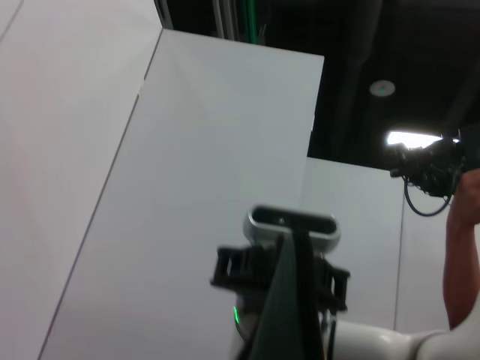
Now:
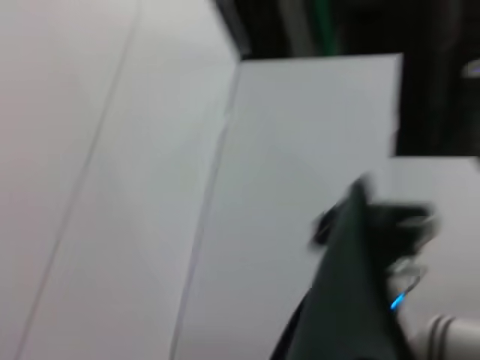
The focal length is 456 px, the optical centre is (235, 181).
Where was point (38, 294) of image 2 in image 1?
out of view
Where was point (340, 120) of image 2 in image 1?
[262, 110]
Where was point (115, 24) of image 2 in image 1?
out of view
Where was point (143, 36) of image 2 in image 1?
out of view
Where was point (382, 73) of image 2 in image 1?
[308, 71]
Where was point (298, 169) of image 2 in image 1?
[213, 154]
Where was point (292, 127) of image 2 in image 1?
[213, 109]
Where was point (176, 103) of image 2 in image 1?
[88, 57]
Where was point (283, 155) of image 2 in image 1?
[198, 137]
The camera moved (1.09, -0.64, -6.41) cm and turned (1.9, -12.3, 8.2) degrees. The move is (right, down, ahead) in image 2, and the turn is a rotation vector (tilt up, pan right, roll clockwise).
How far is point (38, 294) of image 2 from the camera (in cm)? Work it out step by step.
In image 1: out of view, so can't triangulate
Estimated depth ≈ 55.0 cm
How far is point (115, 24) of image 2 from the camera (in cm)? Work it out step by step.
In image 1: out of view, so can't triangulate
Estimated depth ≈ 67.5 cm
